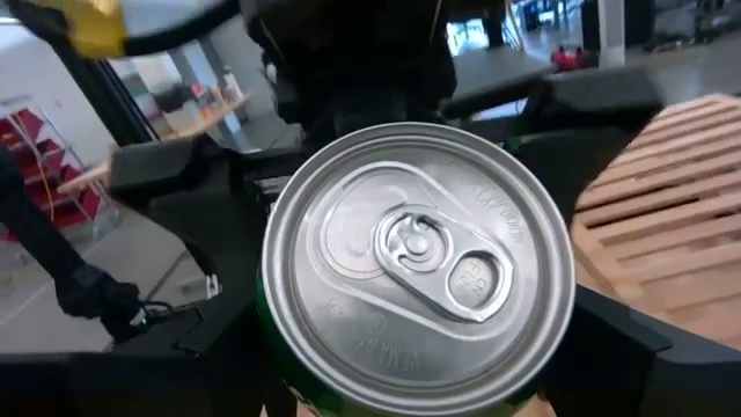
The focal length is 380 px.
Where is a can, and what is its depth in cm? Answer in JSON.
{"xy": [418, 283], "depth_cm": 6.0}
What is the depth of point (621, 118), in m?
0.11
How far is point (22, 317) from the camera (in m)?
3.10
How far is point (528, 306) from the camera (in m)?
0.06
